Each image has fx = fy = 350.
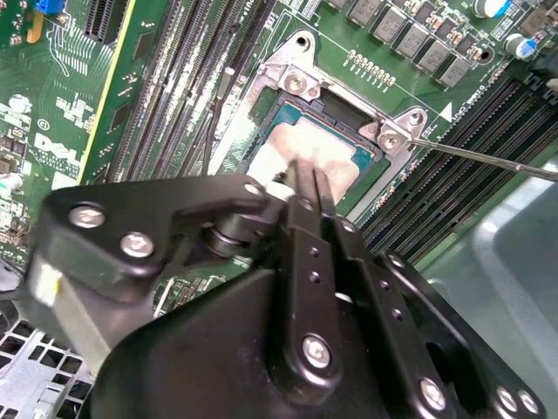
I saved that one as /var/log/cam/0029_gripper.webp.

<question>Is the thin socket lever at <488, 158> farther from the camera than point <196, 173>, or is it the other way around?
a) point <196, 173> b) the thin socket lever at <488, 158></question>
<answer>a</answer>
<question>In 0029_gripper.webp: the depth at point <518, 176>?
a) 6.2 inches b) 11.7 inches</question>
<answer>a</answer>
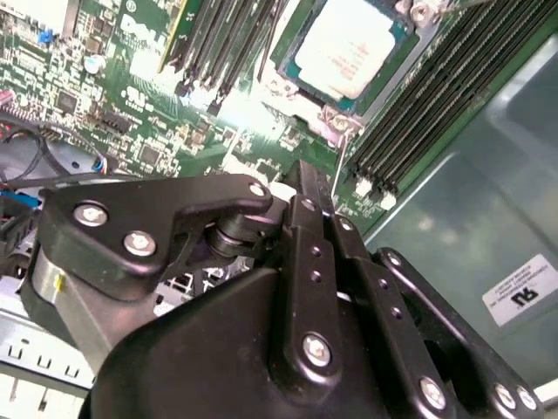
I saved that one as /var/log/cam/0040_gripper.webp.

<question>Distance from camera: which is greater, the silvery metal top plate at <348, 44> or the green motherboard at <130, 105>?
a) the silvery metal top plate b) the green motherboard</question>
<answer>b</answer>
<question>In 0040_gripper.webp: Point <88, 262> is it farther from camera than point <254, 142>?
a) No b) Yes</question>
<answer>a</answer>
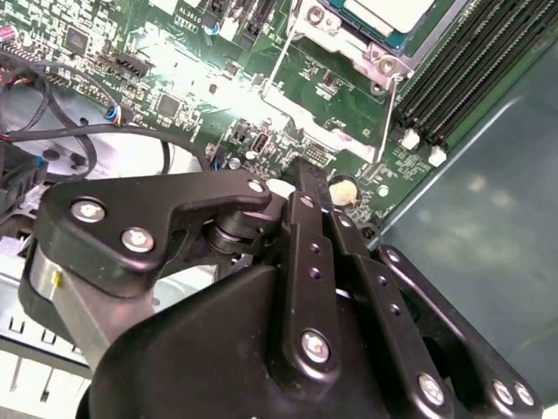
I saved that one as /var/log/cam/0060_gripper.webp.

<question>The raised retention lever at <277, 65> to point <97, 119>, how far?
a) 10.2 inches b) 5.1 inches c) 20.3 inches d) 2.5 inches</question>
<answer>b</answer>
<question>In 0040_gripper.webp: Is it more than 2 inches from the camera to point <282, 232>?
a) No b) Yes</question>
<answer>b</answer>
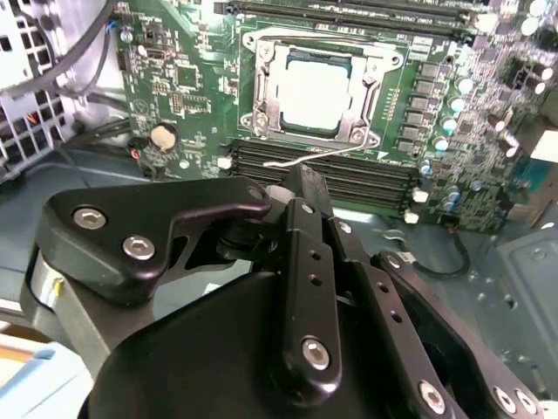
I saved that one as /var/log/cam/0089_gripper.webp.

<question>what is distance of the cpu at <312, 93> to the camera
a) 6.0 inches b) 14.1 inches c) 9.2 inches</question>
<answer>c</answer>
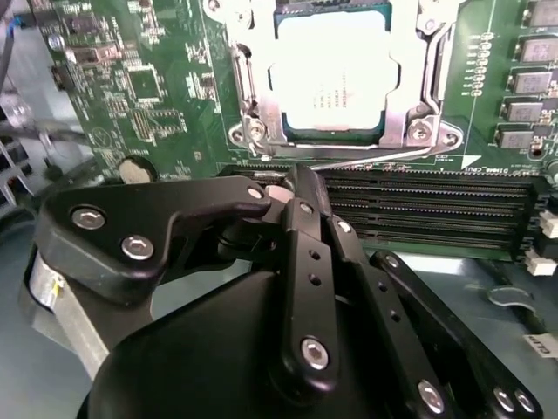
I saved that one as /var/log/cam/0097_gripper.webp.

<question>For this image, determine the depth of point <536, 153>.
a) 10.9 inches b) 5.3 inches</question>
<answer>b</answer>
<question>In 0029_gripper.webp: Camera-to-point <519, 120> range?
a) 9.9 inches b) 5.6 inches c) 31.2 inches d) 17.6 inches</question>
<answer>b</answer>
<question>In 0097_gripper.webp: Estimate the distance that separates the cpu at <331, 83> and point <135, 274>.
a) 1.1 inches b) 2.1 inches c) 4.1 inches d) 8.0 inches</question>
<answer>c</answer>
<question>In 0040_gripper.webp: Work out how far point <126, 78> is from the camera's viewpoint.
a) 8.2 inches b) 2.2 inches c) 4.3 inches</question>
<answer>a</answer>
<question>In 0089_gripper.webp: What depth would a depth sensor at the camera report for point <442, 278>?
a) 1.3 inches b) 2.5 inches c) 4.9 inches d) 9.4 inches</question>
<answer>d</answer>
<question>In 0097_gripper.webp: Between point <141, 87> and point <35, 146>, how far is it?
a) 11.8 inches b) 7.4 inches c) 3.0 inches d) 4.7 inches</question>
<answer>d</answer>
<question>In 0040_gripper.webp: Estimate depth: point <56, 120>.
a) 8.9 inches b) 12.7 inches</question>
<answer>a</answer>
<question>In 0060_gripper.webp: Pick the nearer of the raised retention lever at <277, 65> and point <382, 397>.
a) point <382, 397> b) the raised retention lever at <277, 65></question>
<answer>a</answer>
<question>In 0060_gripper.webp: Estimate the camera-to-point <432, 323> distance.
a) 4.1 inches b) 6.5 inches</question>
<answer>a</answer>
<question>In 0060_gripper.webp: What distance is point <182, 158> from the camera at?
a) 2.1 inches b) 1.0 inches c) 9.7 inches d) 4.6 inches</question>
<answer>c</answer>
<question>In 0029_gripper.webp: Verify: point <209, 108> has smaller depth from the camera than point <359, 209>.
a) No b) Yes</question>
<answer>b</answer>
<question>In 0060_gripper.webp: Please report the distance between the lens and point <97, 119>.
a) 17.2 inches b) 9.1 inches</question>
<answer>b</answer>
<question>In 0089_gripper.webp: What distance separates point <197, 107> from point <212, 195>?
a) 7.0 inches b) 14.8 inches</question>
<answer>a</answer>
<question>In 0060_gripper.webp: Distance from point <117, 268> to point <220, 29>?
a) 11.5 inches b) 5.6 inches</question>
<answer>b</answer>
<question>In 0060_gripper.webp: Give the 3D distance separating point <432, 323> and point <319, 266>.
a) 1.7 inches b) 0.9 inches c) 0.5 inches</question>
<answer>a</answer>
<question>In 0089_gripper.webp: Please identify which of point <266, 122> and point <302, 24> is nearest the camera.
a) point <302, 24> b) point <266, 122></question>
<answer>a</answer>
